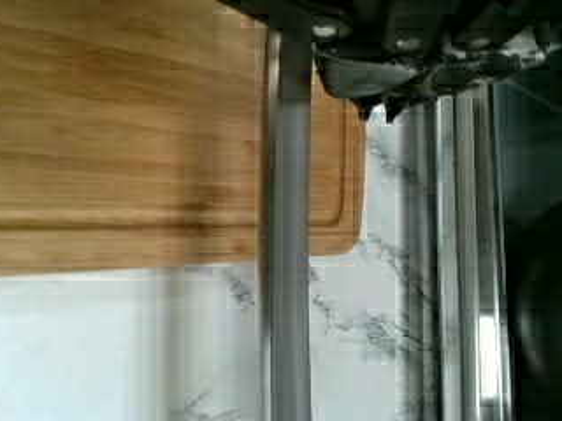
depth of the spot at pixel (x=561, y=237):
30.2 cm
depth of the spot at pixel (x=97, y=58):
20.2 cm
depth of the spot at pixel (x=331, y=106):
28.0 cm
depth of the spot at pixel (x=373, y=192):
32.3 cm
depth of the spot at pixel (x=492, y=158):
31.6 cm
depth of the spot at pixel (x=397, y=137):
34.4 cm
